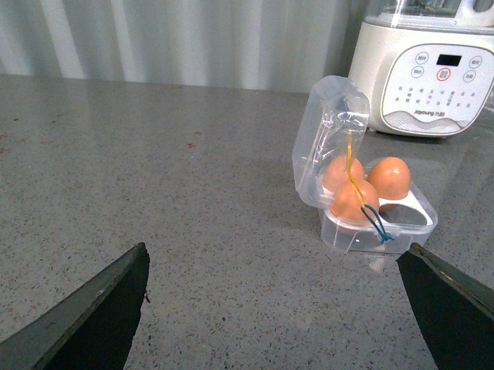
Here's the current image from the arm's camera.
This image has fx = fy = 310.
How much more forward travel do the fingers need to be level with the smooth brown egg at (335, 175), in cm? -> About 14.6 cm
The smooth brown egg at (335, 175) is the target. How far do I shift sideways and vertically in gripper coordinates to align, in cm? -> Right 6.4 cm / down 4.6 cm
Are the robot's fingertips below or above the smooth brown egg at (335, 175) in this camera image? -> Below
